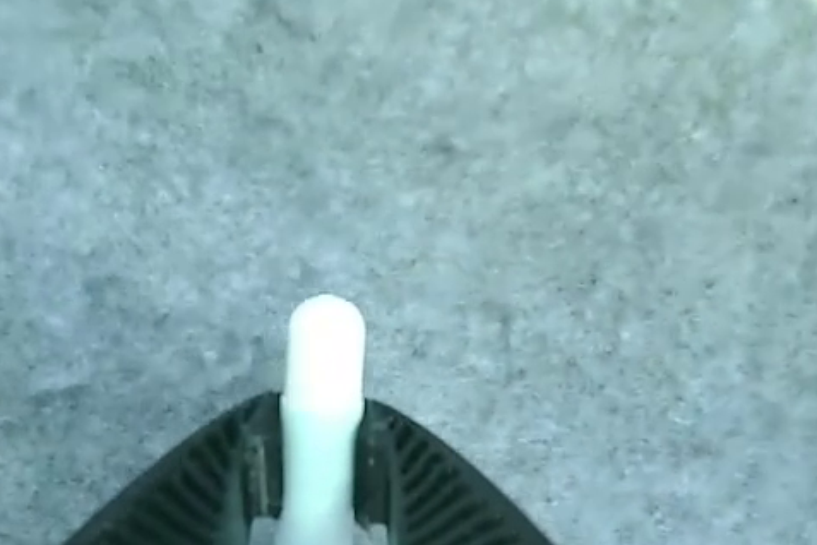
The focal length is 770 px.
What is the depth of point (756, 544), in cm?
18.6
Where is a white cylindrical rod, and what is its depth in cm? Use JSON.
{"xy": [324, 367], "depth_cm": 12.7}
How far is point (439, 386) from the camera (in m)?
0.175
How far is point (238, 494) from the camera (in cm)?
11.1
